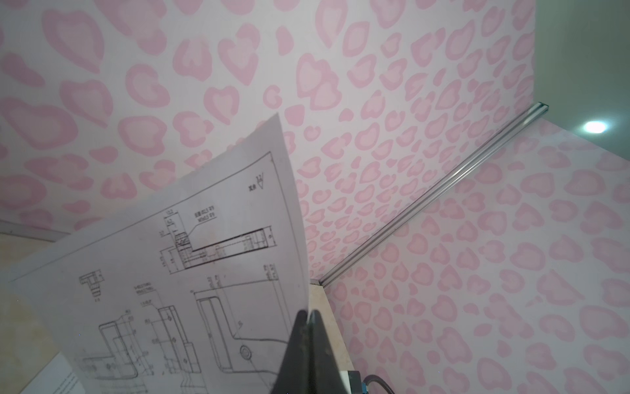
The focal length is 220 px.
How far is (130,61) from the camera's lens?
1.031 ft

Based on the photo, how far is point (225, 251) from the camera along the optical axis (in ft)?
0.391

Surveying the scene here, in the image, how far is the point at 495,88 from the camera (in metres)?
0.598

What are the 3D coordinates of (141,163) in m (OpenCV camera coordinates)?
(-0.305, -0.058, 0.405)

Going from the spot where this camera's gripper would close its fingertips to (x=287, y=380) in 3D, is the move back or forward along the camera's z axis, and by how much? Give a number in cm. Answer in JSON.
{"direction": "back", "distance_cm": 3.4}

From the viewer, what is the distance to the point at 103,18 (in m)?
0.279

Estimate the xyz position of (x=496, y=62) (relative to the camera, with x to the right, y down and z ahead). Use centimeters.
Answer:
(47.1, -31.1, 54.6)

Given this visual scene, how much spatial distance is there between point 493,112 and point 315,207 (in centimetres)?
59.5

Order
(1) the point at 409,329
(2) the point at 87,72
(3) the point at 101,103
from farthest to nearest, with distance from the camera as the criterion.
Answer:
(1) the point at 409,329 > (3) the point at 101,103 > (2) the point at 87,72

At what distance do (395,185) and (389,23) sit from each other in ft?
1.427

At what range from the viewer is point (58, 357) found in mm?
315

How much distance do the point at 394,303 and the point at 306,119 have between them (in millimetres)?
685

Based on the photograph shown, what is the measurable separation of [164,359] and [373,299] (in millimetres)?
825

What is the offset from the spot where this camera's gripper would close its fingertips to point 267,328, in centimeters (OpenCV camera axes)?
(-2.0, 1.2, 2.0)

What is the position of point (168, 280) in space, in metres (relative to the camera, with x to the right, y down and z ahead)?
(-0.085, 0.047, 0.134)

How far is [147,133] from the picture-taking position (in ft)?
1.243

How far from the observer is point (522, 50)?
0.547 metres

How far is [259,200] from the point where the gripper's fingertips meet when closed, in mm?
56

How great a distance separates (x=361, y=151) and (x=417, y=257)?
0.458 meters

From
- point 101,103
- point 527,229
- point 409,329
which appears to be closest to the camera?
point 101,103

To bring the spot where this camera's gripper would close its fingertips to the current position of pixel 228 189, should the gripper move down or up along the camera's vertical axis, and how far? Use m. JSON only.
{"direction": "up", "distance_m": 0.055}

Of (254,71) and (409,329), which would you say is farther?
(409,329)

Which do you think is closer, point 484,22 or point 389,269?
point 484,22

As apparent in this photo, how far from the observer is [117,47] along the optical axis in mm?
300

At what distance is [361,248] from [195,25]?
2.699 ft

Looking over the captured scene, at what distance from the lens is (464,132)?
674 millimetres

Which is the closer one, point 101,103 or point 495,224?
point 101,103
